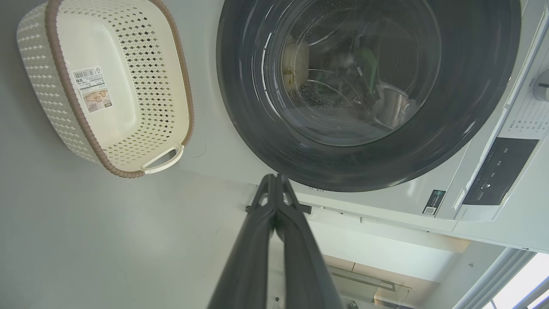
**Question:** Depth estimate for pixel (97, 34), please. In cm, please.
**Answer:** 36.8 cm or so.

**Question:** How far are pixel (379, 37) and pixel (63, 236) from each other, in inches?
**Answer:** Close to 28.0 in.

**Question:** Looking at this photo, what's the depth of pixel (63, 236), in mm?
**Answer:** The camera is 399 mm from pixel (63, 236).

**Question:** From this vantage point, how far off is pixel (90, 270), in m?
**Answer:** The depth is 0.456 m.

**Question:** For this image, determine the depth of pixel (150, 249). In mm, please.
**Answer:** Roughly 650 mm.

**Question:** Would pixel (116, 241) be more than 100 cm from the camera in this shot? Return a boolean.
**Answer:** False

